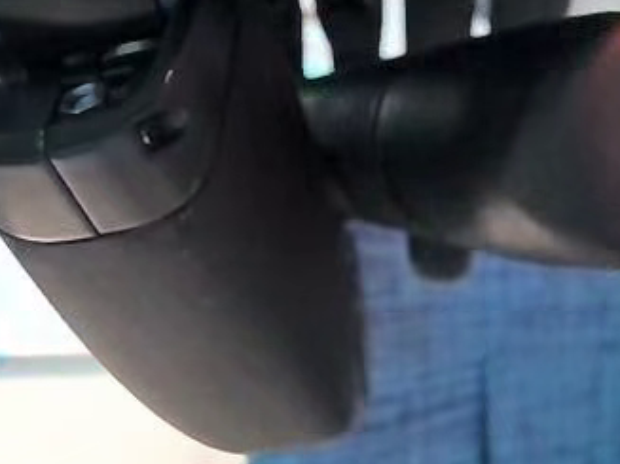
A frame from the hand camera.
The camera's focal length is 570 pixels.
Query: What's the camera's distance to the surface at (533,203)? Answer in millimeters. Tell me briefly.
Result: Along the camera's viewing axis, the surface at (533,203) is 59 millimetres out.
Query: Please report the distance between the lens and the surface at (435,209). Answer in millimeters. Tell me briefly.
Result: The surface at (435,209) sits 69 millimetres from the camera.
Query: How far does the camera sit from the surface at (205,256)? Answer in millimeters. Tell me briefly.
Result: Seen from the camera, the surface at (205,256) lies at a depth of 61 millimetres.
